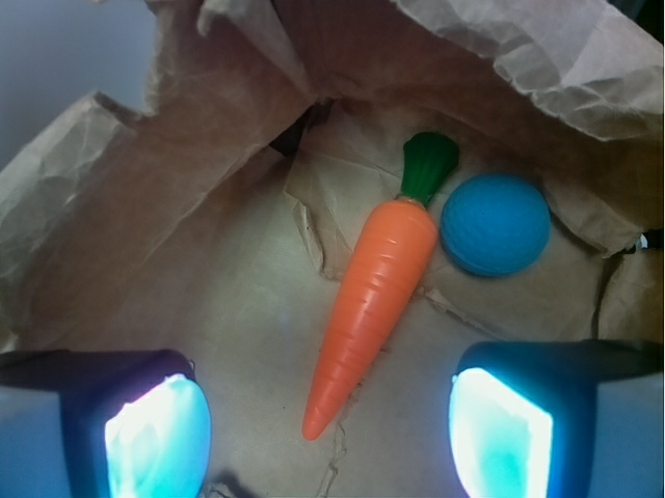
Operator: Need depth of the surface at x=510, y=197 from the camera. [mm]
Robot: 125 mm.
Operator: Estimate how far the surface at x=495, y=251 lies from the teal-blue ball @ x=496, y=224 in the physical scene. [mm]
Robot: 10 mm.
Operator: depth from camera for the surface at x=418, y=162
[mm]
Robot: 141 mm.
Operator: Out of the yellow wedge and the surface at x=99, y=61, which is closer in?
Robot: The camera can't see the yellow wedge from here.
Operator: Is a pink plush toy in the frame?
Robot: No.
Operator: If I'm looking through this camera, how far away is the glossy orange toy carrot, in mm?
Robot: 129 mm.
